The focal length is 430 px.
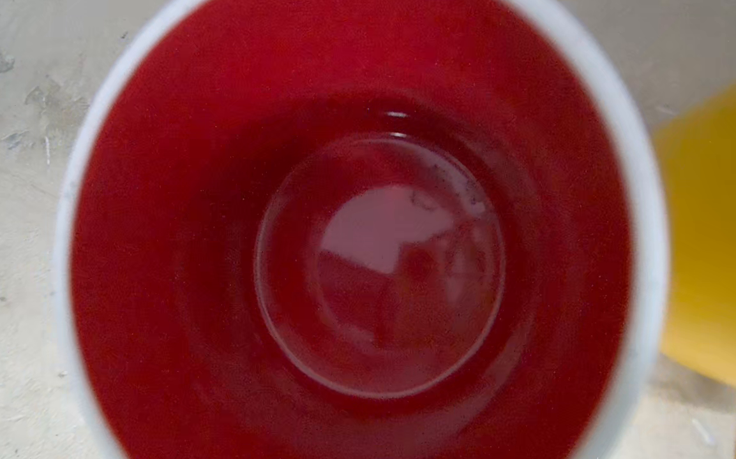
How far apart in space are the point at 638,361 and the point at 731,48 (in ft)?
0.527

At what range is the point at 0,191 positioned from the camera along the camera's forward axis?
0.183 meters

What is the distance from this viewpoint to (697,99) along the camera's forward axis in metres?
0.164

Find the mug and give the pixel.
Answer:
(350, 264)

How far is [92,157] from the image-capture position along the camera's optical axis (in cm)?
6.1

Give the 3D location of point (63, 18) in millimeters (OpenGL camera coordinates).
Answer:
(-141, 91, -187)

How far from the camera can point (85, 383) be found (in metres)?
0.057

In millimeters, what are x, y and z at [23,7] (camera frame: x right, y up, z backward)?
(-164, 99, -190)

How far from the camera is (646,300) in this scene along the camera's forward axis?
0.050m

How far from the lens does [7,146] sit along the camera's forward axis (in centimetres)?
18.4

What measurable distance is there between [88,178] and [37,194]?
163 millimetres

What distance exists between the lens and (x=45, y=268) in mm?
178

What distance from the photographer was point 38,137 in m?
0.183

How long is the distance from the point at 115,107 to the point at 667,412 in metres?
0.183
